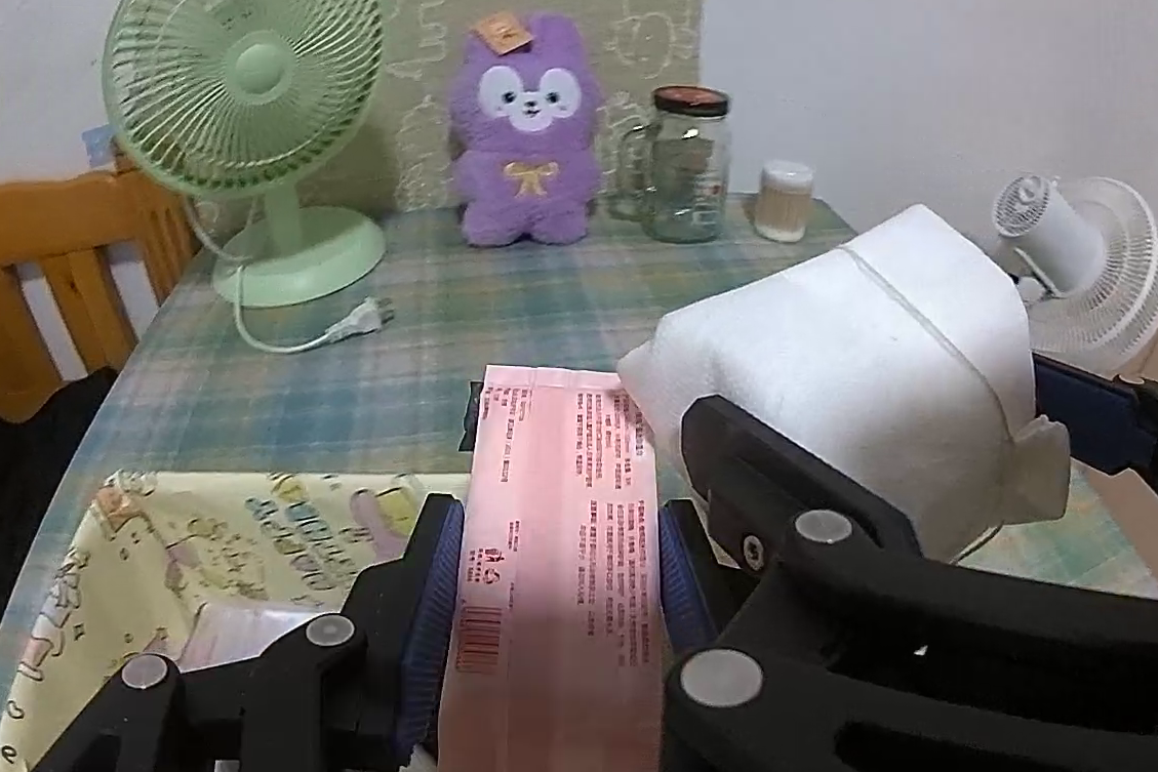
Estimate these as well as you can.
> When the yellow cartoon-print fabric bin near (137, 557) is moved to the purple plush toy, is the motion up or down in the image?
up
> Assuming the purple plush toy stays put, should the flat pink packet be carried down or up in the picture to reach it?
up
> Please say which way the yellow cartoon-print fabric bin near (137, 557) must be moved horizontally for it to be centred in this photo.
right
> Direction check: does moving the purple plush toy to the yellow cartoon-print fabric bin near (137, 557) mean going left or right in the image?
left
> Is the purple plush toy narrow enough to grasp if the fingers open to 12 inches?
Yes
> Given that the yellow cartoon-print fabric bin near (137, 557) won't move, must the flat pink packet go left or right to reach it?
left
> Which way does the purple plush toy need to move relative to the camera to reach the flat pink packet, farther or closer?
closer
